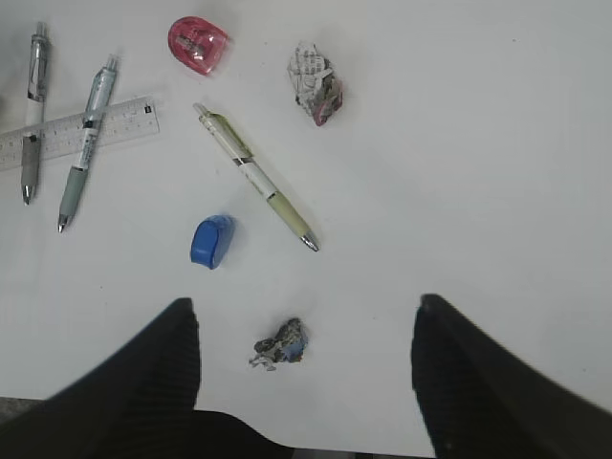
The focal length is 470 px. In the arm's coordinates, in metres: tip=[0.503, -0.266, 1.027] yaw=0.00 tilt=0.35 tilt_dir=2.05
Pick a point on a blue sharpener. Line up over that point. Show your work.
Blue sharpener: pixel (213, 234)
Spot straight below the gripper: (349, 209)
Gap right in the image ≈ -0.096 m
Gap up in the image ≈ -0.016 m
Image right, in the arm's axes = (cos(yaw), sin(yaw)) = (cos(0.00), sin(0.00)) = (1.000, 0.000)
Image up, in the arm's axes = (-sin(yaw), cos(yaw)) = (0.000, 1.000)
Move = gap right × image right + gap up × image up = -0.096 × (1.000, 0.000) + (-0.016) × (0.000, 1.000) = (-0.096, -0.016) m
New position = tip + move = (0.503, -0.266) + (-0.096, -0.016) = (0.407, -0.282) m
Distance to move = √((-0.096)² + (-0.016)²) = 0.097 m
Lined up before moving (within 0.02 m)? 0.097 ≥ 0.02, so no
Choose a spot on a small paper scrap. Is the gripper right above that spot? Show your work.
Small paper scrap: pixel (317, 88)
Spot straight below the gripper: (349, 209)
Gap right in the image ≈ -0.024 m
Gap up in the image ≈ 0.090 m
Image right, in the arm's axes = (cos(yaw), sin(yaw)) = (cos(0.00), sin(0.00)) = (1.000, 0.000)
Image up, in the arm's axes = (-sin(yaw), cos(yaw)) = (0.000, 1.000)
Move = gap right × image right + gap up × image up = -0.024 × (1.000, 0.000) + 0.090 × (0.000, 1.000) = (-0.024, 0.090) m
New position = tip + move = (0.503, -0.266) + (-0.024, 0.090) = (0.479, -0.176) m
Distance to move = √((-0.024)² + 0.090²) = 0.093 m
Lined up (within 0.02 m)? 0.093 ≥ 0.02, so no
